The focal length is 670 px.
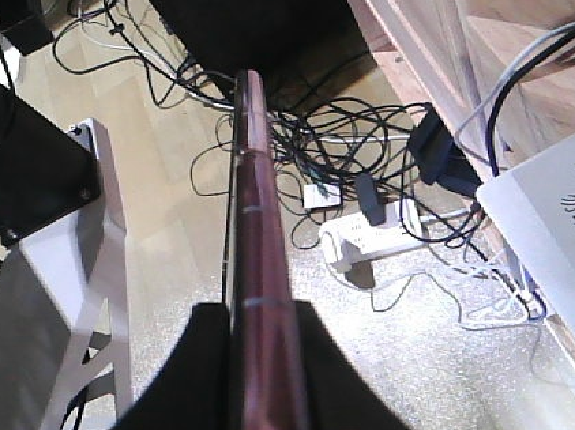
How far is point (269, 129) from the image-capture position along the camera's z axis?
17.5cm

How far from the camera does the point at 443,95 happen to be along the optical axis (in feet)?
2.219

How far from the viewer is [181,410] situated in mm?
80

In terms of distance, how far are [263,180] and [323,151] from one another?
125.7 cm

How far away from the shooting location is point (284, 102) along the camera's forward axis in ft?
4.870

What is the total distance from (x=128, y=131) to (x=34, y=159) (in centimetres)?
118.4

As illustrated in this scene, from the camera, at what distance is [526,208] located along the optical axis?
0.368 m

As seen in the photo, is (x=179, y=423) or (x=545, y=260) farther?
(x=545, y=260)

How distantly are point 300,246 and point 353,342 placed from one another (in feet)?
0.718

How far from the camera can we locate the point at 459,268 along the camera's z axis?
1195 millimetres

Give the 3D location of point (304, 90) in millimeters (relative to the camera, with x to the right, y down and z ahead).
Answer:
(38, -276, 1477)

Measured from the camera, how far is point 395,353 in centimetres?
116.8

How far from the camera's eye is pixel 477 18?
1.468 ft

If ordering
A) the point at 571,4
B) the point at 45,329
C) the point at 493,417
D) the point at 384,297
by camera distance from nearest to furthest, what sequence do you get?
1. the point at 571,4
2. the point at 45,329
3. the point at 493,417
4. the point at 384,297

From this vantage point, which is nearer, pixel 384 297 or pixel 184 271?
pixel 384 297

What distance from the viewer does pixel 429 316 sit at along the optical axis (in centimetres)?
117.6

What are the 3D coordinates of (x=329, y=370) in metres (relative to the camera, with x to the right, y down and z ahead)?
(0.006, 0.021, 0.094)

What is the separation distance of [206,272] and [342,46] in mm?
583

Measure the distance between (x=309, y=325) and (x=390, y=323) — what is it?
1.115m

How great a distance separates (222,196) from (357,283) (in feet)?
1.213

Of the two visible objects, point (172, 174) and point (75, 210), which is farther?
point (172, 174)

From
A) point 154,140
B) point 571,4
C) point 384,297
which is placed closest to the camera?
point 571,4

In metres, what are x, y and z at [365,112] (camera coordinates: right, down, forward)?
(0.163, -0.215, 1.401)
